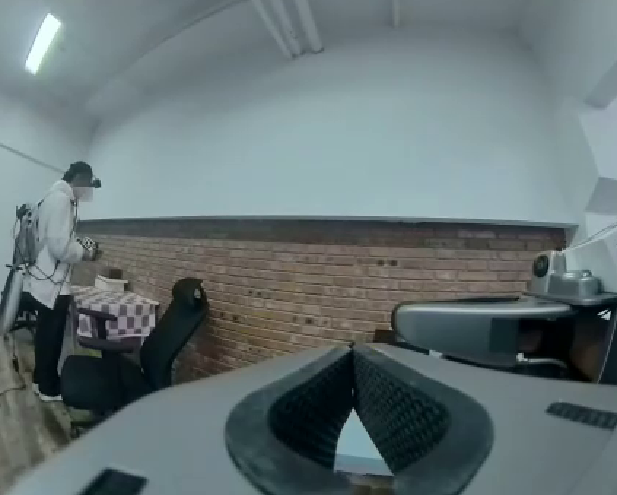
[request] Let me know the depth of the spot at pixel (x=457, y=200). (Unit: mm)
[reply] Around 928 mm
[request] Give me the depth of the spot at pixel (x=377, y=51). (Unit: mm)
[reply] Around 1218 mm
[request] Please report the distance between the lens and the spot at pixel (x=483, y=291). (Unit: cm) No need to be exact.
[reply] Around 94 cm
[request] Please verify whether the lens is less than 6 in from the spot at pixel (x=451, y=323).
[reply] Yes
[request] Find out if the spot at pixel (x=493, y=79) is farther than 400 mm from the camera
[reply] Yes
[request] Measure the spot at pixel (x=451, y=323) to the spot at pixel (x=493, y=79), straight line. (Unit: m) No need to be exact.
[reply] Around 1.76 m
